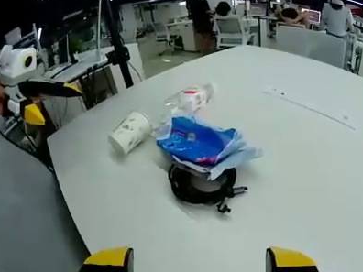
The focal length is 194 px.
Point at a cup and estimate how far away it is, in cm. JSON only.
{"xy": [130, 132], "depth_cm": 36.6}
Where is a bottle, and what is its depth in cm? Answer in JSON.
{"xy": [193, 98], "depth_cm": 43.6}
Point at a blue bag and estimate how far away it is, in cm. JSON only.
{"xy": [199, 142], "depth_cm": 32.3}
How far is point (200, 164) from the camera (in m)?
0.28
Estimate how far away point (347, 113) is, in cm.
40.4
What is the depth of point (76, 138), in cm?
48.3
